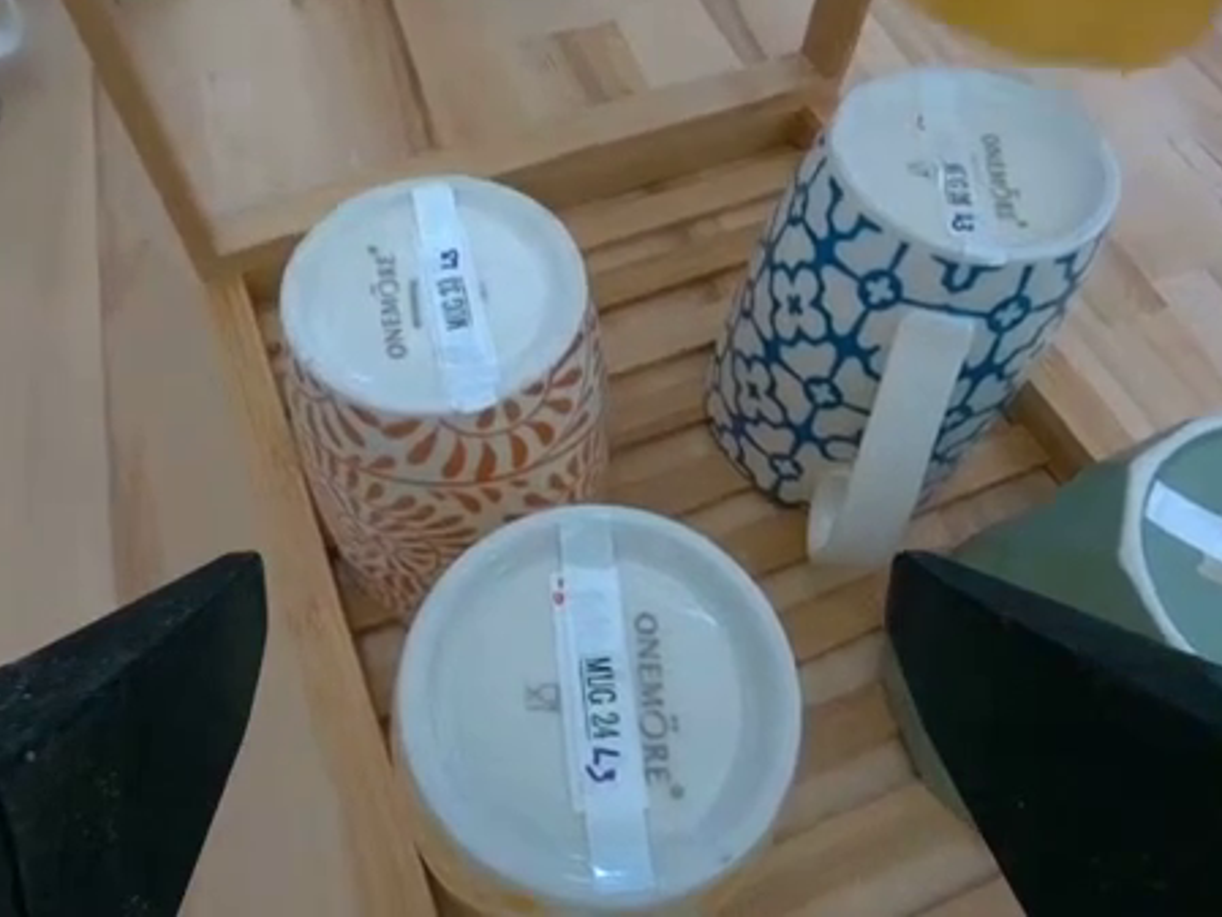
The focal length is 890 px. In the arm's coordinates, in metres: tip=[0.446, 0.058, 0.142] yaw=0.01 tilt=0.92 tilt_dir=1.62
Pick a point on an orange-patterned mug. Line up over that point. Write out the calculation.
Orange-patterned mug: pixel (442, 371)
Going straight down, the gripper lands at: (583, 679)
Gap right in the image ≈ -0.025 m
Gap up in the image ≈ 0.060 m
Image right, in the arm's axes = (cos(yaw), sin(yaw)) = (cos(0.01), sin(0.01)) = (1.000, 0.010)
Image up, in the arm's axes = (-sin(yaw), cos(yaw)) = (-0.010, 1.000)
Move = gap right × image right + gap up × image up = -0.025 × (1.000, 0.010) + 0.060 × (-0.010, 1.000) = (-0.026, 0.060) m
Goal = tip + move = (0.446, 0.058) + (-0.026, 0.060) = (0.420, 0.118) m
Length of the move = √((-0.026)² + 0.060²) = 0.065 m
Already lined up (within 0.02 m)? 0.065 ≥ 0.02, so no
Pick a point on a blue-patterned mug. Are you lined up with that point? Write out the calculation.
Blue-patterned mug: pixel (926, 251)
Going straight down, the gripper lands at: (583, 679)
Gap right in the image ≈ 0.077 m
Gap up in the image ≈ 0.092 m
Image right, in the arm's axes = (cos(yaw), sin(yaw)) = (cos(0.01), sin(0.01)) = (1.000, 0.010)
Image up, in the arm's axes = (-sin(yaw), cos(yaw)) = (-0.010, 1.000)
Move = gap right × image right + gap up × image up = 0.077 × (1.000, 0.010) + 0.092 × (-0.010, 1.000) = (0.076, 0.093) m
Goal = tip + move = (0.446, 0.058) + (0.076, 0.093) = (0.522, 0.151) m
Length of the move = √(0.076² + 0.093²) = 0.120 m
Lined up (within 0.02 m)? 0.120 ≥ 0.02, so no
